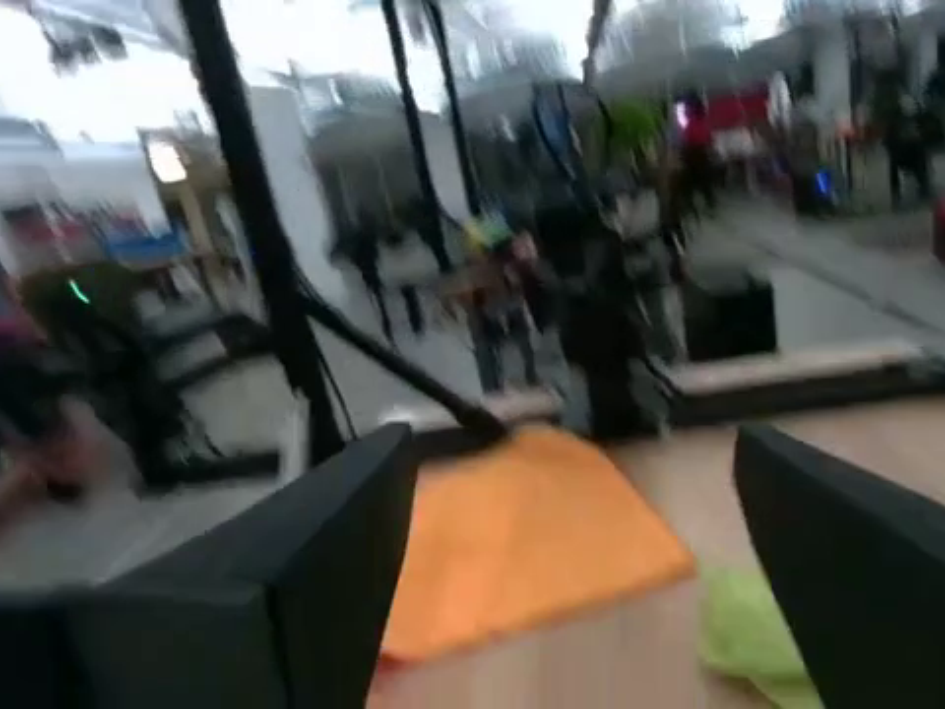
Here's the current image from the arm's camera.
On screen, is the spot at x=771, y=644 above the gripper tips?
No.
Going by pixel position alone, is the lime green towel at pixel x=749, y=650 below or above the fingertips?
The lime green towel at pixel x=749, y=650 appears below the fingertips in the picture.
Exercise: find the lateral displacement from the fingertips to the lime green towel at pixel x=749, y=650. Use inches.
For the lime green towel at pixel x=749, y=650: 5 in to the right.
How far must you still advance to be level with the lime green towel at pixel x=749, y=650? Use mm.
I'd say 192 mm.
